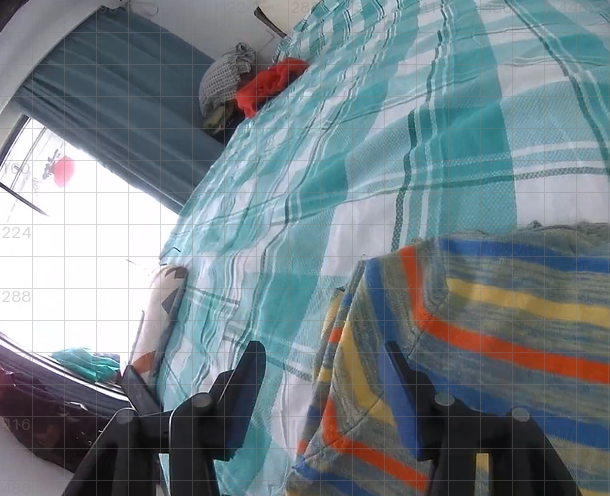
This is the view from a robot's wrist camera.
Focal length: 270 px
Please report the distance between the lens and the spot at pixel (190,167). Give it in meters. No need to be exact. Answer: Approximately 1.71 m.
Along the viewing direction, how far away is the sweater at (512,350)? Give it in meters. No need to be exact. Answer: Approximately 0.09 m.
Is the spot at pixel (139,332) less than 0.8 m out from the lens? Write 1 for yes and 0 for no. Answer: 1
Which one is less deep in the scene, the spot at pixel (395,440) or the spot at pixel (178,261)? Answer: The spot at pixel (395,440).
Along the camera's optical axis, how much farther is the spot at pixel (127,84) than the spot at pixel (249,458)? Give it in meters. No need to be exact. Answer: Approximately 1.20 m.
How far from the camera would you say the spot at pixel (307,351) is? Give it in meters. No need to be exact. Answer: Approximately 0.20 m.
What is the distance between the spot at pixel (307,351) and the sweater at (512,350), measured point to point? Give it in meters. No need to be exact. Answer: Approximately 0.15 m.
